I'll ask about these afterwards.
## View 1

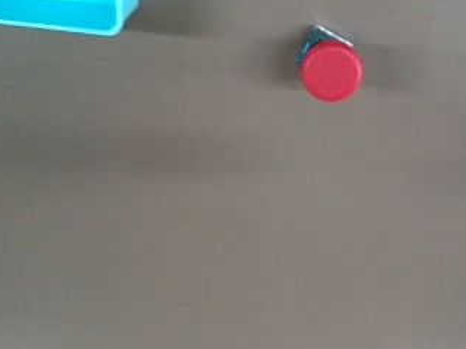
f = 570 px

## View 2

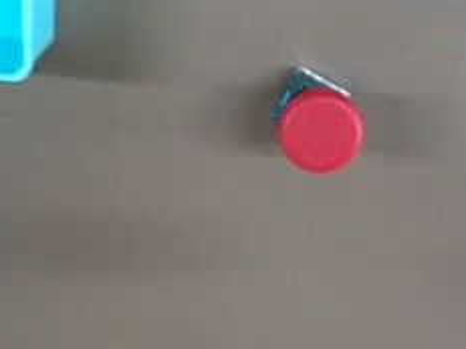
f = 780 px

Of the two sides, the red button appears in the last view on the right.
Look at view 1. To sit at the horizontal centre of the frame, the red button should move left.
